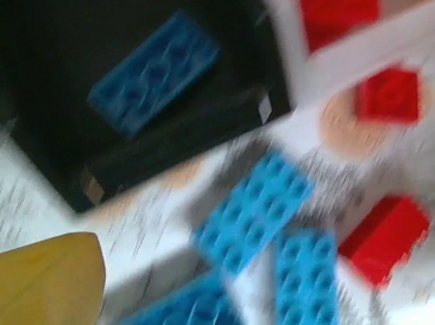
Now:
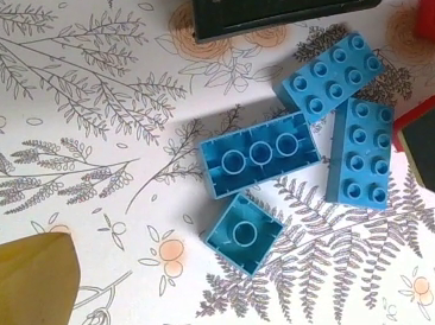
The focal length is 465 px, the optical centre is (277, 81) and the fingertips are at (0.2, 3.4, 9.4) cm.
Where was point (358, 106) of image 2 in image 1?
[287, 243]
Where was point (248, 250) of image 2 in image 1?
out of view
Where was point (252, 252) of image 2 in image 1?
out of view
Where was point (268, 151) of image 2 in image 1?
out of view
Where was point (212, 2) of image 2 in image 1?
[79, 176]
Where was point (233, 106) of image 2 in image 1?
[145, 271]
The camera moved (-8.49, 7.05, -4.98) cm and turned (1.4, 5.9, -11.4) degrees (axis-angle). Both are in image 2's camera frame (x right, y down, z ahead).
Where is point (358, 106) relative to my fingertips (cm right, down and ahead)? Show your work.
Same point in image 1: (287, 243)
Lens distortion: small
Without the rotation = (287, 243) rotated by (-1.4, -5.9, 11.4) degrees = (205, 251)
Disparity in x = 205 - 358 = -153 px
Pixels from centre = 205 - 277 = -72 px
Depth = (focal length * move right - pixels from centre * move ahead) / disparity = (465 * (-8.49) - (-72) * (-4.98)) / (-153) = (-3947.85 - 358.56) / (-153) = -4306.41 / (-153) = 28.1 cm
Right of the camera = (x - centre x) * depth / focal length = (358 - 277) * 28.1 / 465 = 4.9 cm
Down from the camera = (y - centre y) * depth / focal length = (106 - 81) * 28.1 / 465 = 1.5 cm
From the fingertips = (right, down, depth) - fingertips = (4.9, 1.5, 28.1) - (0.2, 3.4, 9.4) = (4.7, -1.9, 18.7) cm
Between the fingers? no
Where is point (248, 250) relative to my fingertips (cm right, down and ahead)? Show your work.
Same point in image 1: out of view, so can't triangulate
Depth ≈ 24.5 cm
Right of the camera = (x - centre x) * depth / focal length = (248 - 277) * 24.5 / 465 = -1.5 cm
Down from the camera = (y - centre y) * depth / focal length = (250 - 81) * 24.5 / 465 = 8.9 cm
From the fingertips = (right, down, depth) - fingertips = (-1.5, 8.9, 24.5) - (0.2, 3.4, 9.4) = (-1.7, 5.5, 15.1) cm
Between the fingers? no
